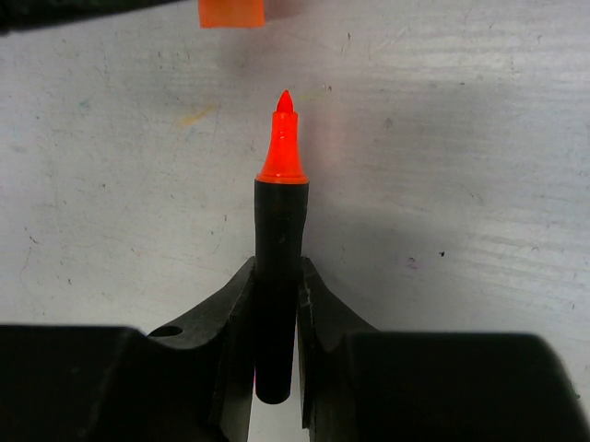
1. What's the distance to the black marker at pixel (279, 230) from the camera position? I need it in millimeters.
It's about 114 mm away.
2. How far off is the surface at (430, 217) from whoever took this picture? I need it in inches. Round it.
Somewhere near 5 in.
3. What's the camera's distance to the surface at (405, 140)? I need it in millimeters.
123 mm, roughly.
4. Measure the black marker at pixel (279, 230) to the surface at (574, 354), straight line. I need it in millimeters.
Straight line: 109 mm.
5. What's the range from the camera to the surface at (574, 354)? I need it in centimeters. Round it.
Roughly 12 cm.
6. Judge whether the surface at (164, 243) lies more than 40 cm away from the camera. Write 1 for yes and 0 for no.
0
